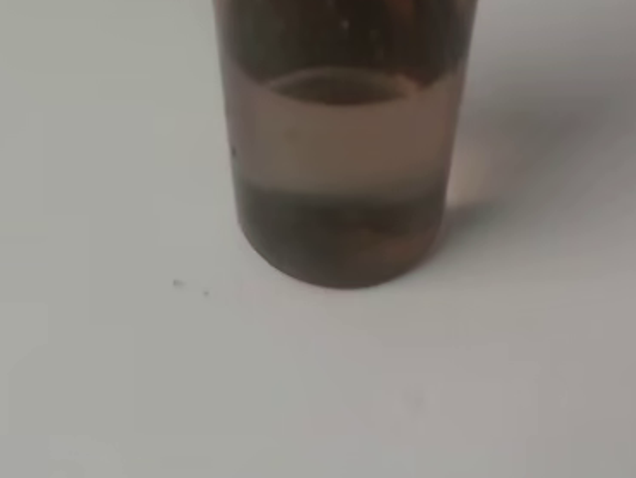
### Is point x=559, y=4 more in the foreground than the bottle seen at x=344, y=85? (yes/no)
No

